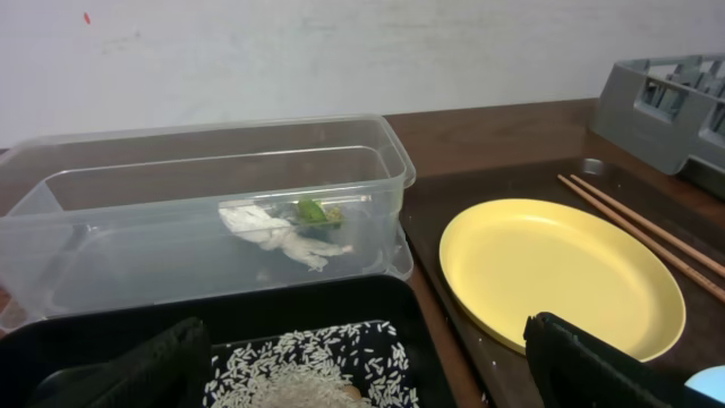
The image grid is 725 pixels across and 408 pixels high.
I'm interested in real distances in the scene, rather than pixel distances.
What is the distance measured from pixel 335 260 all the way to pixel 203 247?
0.099 metres

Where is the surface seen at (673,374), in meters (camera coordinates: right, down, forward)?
(0.208, 0.115, 0.246)

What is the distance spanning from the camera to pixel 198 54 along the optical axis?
20.10 inches

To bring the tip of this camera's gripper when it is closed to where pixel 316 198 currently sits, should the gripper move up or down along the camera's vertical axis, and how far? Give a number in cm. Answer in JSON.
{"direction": "up", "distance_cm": 3.7}

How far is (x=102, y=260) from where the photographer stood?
0.253 m

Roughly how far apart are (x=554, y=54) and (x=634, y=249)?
1.435 feet

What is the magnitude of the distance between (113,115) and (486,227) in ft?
1.748

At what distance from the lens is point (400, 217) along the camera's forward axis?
0.383 meters

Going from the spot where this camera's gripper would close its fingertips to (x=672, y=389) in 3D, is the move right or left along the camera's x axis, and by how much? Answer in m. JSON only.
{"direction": "right", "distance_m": 0.051}

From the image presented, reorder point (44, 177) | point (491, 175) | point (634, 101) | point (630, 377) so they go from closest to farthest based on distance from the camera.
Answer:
point (630, 377) < point (44, 177) < point (491, 175) < point (634, 101)

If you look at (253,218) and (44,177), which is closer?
(253,218)

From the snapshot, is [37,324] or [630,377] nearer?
[630,377]

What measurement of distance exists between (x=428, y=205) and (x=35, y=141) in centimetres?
36.9

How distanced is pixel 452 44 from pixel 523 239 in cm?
36.5

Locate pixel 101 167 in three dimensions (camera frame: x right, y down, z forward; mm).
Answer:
(-244, -34, 336)

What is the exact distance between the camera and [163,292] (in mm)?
280

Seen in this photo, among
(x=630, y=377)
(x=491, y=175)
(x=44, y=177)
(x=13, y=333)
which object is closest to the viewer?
(x=630, y=377)

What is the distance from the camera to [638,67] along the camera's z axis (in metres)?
0.542

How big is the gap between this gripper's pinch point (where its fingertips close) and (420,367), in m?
0.166

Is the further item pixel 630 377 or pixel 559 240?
pixel 559 240

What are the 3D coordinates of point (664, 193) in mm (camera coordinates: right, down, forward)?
(331, -12, 403)

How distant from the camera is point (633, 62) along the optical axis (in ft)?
1.753

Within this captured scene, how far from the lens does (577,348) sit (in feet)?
0.236

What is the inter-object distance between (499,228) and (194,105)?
1.506 ft

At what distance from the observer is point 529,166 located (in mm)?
453

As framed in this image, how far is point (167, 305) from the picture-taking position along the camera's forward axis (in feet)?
0.808

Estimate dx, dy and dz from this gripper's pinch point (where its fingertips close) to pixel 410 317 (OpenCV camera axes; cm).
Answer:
(3.3, 4.6, 16.4)
